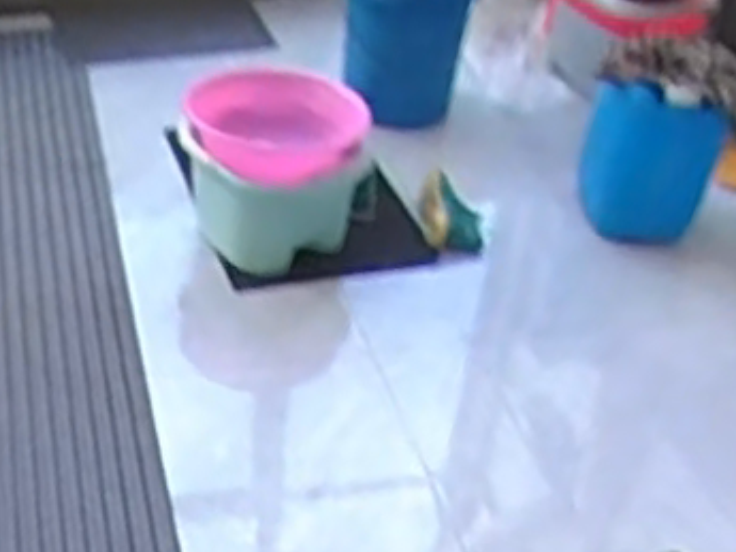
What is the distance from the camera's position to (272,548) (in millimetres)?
1947

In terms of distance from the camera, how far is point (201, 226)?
2679 mm

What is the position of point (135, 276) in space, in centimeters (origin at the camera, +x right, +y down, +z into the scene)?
(-48.6, -0.2, 255.1)

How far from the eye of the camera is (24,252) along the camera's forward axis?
2557 millimetres

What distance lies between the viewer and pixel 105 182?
2876 mm

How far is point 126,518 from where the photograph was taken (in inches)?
79.28

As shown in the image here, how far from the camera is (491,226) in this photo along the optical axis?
2.922m

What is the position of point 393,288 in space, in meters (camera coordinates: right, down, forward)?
(0.048, 0.029, 2.704)

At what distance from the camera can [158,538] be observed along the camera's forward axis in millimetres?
1974

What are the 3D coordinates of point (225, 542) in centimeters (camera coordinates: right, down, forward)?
(-22.4, 42.3, 192.5)

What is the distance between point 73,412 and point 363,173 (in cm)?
93.0

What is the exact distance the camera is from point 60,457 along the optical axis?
6.823 feet

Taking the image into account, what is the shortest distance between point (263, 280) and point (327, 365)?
25.1cm

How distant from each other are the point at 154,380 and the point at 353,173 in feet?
2.184

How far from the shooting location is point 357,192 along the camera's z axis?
2779mm
